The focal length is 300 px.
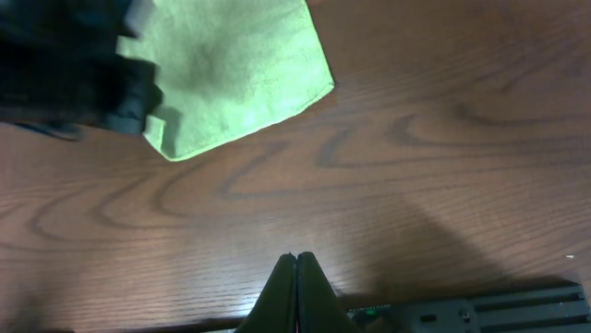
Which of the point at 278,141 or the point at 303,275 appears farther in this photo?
the point at 278,141

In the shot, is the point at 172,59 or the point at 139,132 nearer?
the point at 139,132

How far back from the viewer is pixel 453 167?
1.121ft

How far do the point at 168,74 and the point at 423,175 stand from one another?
373 mm

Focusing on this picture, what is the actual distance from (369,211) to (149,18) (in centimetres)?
43.1

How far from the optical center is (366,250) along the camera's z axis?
1.139ft

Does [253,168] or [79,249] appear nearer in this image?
[253,168]

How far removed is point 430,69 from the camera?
363 mm

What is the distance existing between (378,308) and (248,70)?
1.092ft

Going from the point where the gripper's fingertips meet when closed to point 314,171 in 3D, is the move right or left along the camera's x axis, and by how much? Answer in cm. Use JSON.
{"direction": "right", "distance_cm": 2.7}

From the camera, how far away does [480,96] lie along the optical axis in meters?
0.347

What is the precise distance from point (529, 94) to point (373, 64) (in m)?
0.179

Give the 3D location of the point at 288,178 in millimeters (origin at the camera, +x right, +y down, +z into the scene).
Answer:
(-5, 16, 378)

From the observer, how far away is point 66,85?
20.8 centimetres

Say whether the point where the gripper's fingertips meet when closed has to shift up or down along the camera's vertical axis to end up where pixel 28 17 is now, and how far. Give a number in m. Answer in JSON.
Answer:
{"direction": "up", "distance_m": 0.117}

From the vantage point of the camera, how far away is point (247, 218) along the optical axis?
38.0cm

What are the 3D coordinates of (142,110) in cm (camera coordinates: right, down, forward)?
(-13.3, -4.8, 26.5)

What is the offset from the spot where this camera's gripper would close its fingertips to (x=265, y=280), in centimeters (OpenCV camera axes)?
(-3.3, 10.6, 27.0)

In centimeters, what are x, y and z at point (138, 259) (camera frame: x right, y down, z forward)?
(-20.7, 12.7, 40.1)

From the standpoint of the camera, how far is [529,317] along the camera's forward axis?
0.973 ft

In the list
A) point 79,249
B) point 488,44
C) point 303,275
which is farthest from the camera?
point 79,249

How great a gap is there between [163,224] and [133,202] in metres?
0.058

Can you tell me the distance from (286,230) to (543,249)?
0.277 metres

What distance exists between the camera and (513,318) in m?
0.298

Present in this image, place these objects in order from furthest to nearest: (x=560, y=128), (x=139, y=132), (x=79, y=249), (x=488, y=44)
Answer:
(x=79, y=249) > (x=488, y=44) > (x=560, y=128) > (x=139, y=132)

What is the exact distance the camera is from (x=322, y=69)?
390 millimetres

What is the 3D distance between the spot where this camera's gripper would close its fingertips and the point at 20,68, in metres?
0.208
